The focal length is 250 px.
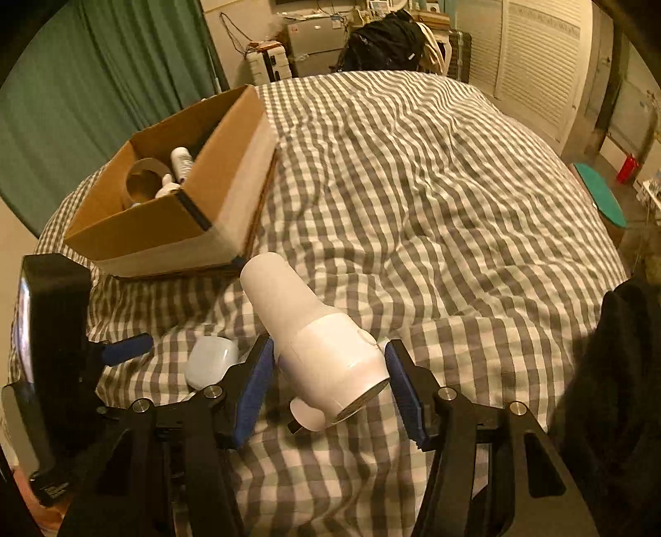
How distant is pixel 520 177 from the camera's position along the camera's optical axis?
0.234m

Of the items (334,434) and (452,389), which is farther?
(334,434)

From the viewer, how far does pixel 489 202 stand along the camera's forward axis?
22.7 centimetres

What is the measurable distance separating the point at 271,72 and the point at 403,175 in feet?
5.712

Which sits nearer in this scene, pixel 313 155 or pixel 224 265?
pixel 224 265

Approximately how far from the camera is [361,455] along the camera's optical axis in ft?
0.442

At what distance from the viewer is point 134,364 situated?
19.6 cm

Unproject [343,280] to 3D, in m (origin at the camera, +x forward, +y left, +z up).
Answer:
(0.215, -0.012, -0.002)

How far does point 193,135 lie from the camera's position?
260mm

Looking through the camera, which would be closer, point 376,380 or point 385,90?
point 376,380

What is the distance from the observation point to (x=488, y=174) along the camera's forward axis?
0.827 ft

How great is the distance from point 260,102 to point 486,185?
28.3 cm

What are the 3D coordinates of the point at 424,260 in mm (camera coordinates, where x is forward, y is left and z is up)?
(230, -91, 17)

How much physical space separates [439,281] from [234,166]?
0.695 ft

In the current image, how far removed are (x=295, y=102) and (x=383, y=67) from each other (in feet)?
3.135

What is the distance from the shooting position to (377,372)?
0.102 meters

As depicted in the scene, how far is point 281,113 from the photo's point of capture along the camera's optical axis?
0.377 m
